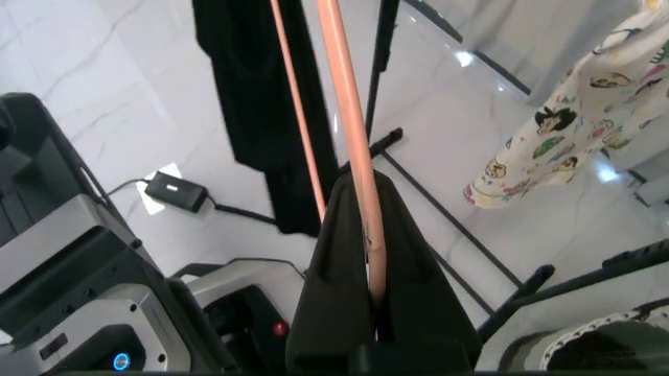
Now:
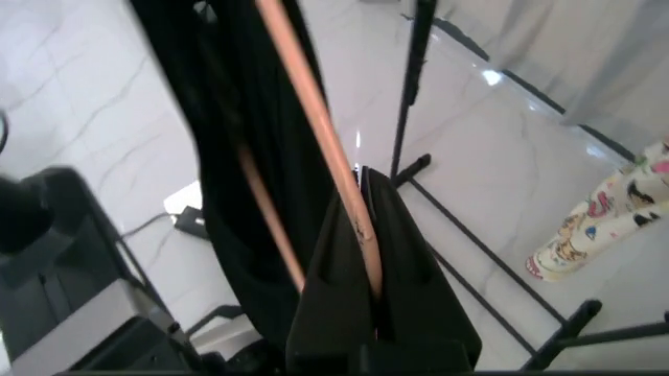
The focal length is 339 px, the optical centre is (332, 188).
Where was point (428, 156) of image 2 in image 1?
[400, 130]
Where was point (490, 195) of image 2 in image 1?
[458, 169]
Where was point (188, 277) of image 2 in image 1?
[158, 242]
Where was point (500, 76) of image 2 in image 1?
[471, 57]
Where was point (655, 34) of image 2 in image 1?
[612, 18]
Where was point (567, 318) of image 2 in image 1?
[523, 281]
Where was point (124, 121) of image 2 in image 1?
[93, 87]
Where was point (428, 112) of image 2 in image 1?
[401, 88]
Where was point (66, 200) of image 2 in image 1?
[26, 122]
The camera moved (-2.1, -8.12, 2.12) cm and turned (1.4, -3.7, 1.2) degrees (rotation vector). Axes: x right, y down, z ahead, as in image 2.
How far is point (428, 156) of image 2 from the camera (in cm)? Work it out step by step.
Match in image 1: (400, 130)
Lens distortion: small
With the camera's turn undone = (400, 130) rotated by (-1.4, 3.7, -1.2) degrees = (422, 136)
Parallax in y = 136 - 156 = -20 px
Pixels from centre = 136 - 188 = -52 px
Depth = (focal length × move down - pixels from centre × move ahead) / parallax = (339 × (-8.12) - (-52) × 2.12) / (-20) = (-2752.68 - (-110.24)) / (-20) = -2642.44 / (-20) = 132.1 cm
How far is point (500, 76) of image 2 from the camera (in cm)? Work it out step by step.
Match in image 1: (471, 57)
Lens distortion: small
With the camera's turn undone = (471, 57) rotated by (-1.4, 3.7, -1.2) degrees = (493, 60)
Parallax in y = 60 - 76 = -16 px
Pixels from centre = 60 - 188 = -128 px
Depth = (focal length × move down - pixels from centre × move ahead) / parallax = (339 × (-8.12) - (-128) × 2.12) / (-16) = (-2752.68 - (-271.36)) / (-16) = -2481.32 / (-16) = 155.1 cm
